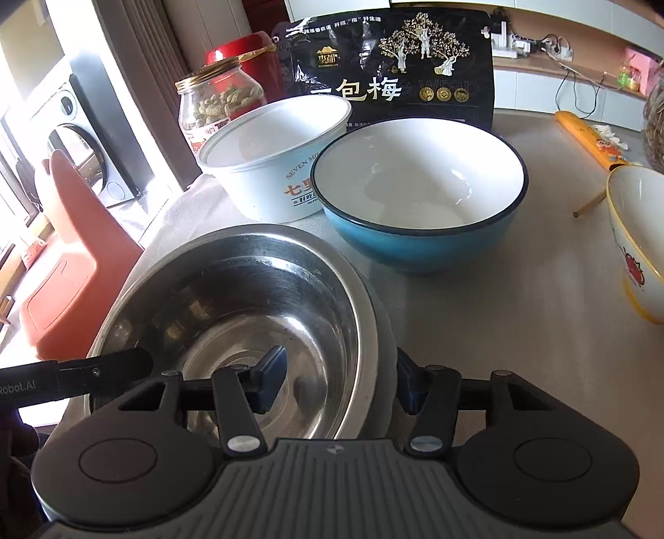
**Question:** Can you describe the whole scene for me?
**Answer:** The view looks across a cloth-covered table indoors, with the dark jaws of a gripper in the foreground. Various containers and a printed bag are gathered on the table. A pink plastic chair and a front-loading washing machine can be seen off to the left.

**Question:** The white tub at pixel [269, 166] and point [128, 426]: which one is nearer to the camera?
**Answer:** point [128, 426]

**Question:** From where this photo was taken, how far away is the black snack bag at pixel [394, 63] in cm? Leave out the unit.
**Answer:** 28.4

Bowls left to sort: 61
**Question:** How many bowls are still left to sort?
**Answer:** There are 61 bowls left to sort.

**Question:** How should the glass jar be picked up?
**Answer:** Grip it gently but firmly around its body and keep it upright, since glass can break.

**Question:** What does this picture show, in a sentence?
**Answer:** A black two-fingered gripper is held over a table with several bowls, a white tub, a glass jar and a black printed bag on it.

